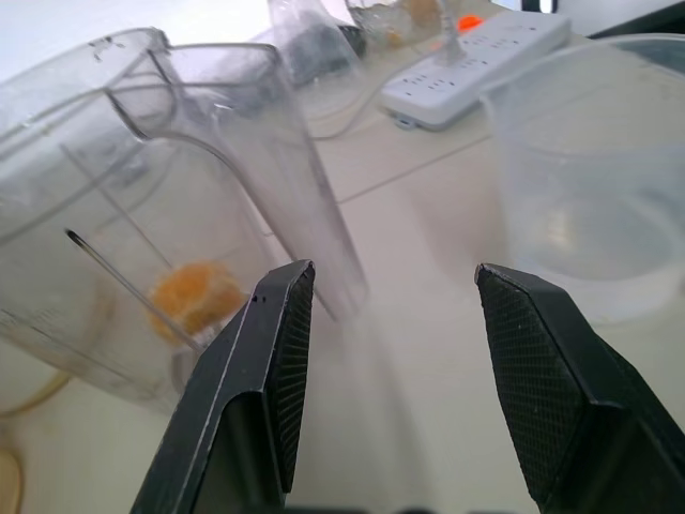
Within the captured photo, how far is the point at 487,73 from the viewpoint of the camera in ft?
1.28

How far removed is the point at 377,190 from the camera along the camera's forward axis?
337mm

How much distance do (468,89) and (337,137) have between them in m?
0.13

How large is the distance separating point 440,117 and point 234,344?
0.35 metres

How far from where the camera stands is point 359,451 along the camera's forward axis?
197 mm

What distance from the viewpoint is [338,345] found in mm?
242

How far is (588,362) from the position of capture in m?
0.06

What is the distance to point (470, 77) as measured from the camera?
1.270 ft

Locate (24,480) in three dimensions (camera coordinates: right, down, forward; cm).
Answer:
(-18.8, 13.4, 25.0)

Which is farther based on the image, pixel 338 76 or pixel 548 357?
pixel 338 76

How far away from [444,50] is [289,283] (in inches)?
16.62

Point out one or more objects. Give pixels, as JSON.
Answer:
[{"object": "clear plastic cup", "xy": [588, 202]}]

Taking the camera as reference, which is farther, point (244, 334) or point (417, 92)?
point (417, 92)

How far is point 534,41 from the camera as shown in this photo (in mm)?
401

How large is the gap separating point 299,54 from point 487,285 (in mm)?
462

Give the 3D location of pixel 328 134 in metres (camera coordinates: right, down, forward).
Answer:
(-0.009, -0.121, 0.420)

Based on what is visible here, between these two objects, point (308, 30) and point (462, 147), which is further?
point (308, 30)

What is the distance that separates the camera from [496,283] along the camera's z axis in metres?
0.09
